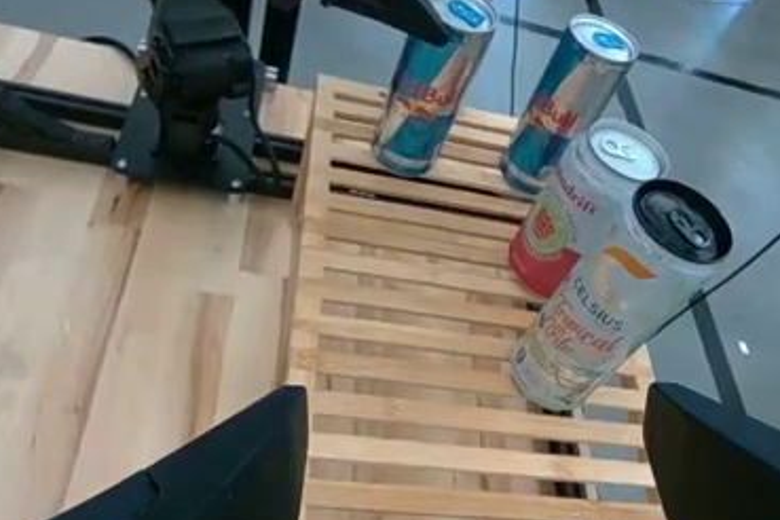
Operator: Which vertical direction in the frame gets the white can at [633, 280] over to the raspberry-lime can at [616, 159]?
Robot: up
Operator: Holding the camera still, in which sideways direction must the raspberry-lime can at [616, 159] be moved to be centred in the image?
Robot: left
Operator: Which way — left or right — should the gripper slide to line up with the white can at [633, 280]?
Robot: right
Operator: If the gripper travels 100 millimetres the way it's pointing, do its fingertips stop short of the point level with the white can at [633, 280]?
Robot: yes
